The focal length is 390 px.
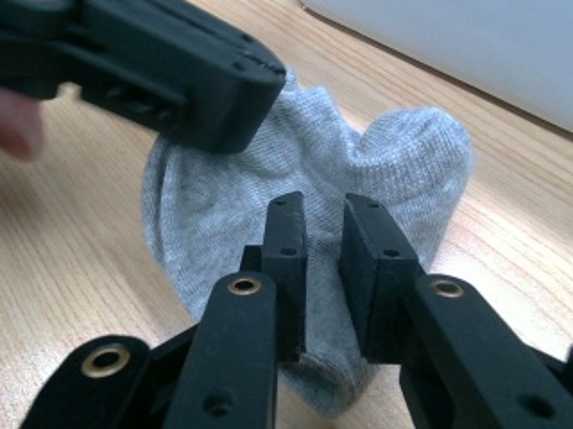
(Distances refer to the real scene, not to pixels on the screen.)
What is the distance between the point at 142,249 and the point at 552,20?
5.81 inches

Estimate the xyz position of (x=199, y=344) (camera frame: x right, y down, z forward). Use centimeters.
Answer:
(-1.1, 1.7, 5.2)

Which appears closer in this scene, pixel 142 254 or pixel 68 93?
pixel 142 254

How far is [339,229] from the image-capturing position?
96mm

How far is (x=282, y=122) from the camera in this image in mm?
97

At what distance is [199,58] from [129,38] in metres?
0.01

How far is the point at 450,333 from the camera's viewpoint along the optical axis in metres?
0.05

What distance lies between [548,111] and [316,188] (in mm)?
101

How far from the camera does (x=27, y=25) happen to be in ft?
0.21

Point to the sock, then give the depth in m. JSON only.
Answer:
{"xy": [400, 151], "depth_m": 0.094}

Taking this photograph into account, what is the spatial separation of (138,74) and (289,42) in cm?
12.4

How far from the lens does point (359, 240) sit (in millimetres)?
78

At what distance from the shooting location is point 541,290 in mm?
111

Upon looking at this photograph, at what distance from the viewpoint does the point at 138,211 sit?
135 millimetres

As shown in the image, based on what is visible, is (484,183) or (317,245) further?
(484,183)

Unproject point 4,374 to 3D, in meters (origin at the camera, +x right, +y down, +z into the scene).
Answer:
(-0.077, 0.044, 0.106)

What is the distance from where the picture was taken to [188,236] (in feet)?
0.34

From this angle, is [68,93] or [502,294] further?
[68,93]
